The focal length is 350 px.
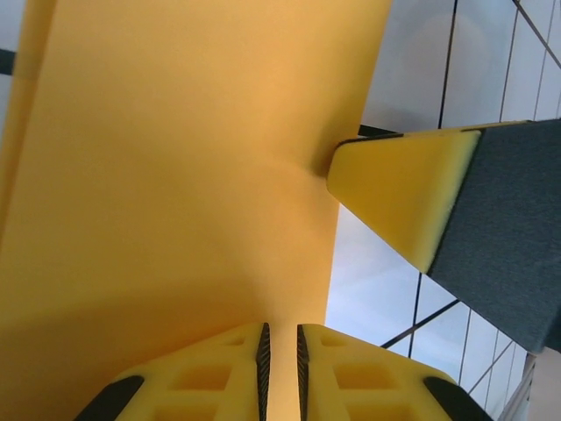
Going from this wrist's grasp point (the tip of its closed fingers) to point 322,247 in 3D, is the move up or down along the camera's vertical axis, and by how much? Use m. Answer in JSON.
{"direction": "up", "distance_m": 0.022}

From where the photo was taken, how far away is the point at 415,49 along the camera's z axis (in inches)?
5.81

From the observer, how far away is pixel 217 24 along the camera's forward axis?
0.270 feet

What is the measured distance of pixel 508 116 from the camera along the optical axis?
255mm

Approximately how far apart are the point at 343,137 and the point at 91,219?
84mm

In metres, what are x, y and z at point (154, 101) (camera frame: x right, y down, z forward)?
(-0.027, -0.024, 0.075)

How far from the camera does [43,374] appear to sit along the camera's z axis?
0.221 feet

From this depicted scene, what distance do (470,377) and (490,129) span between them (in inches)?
11.62

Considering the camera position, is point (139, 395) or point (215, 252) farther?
point (215, 252)

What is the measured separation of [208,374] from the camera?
0.07m

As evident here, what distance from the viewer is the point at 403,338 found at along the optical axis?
0.607ft

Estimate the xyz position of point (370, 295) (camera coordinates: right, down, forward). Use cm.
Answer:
(4.1, 3.7, 15.3)

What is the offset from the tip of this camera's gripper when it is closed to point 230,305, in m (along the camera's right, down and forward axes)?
(-0.015, -0.008, 0.004)

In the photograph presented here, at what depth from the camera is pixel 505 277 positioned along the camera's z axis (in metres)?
0.08

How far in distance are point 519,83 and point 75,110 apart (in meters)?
0.31

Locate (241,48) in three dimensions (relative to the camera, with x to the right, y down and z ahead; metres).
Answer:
(-0.010, -0.042, 0.088)

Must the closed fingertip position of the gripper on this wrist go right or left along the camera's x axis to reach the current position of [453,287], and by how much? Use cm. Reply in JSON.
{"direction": "right", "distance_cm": 4.1}

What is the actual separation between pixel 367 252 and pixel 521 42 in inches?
8.79

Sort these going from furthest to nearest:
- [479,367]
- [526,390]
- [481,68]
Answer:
[526,390] → [479,367] → [481,68]

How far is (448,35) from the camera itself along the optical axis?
0.17m

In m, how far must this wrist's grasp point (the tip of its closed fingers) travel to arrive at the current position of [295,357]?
0.03

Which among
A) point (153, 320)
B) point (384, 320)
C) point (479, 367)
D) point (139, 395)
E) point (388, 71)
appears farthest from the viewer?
point (479, 367)

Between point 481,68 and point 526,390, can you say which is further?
point 526,390

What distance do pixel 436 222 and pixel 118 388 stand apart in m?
0.07

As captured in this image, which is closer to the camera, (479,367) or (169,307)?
(169,307)

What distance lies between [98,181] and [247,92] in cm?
4.4

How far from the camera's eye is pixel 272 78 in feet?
0.32
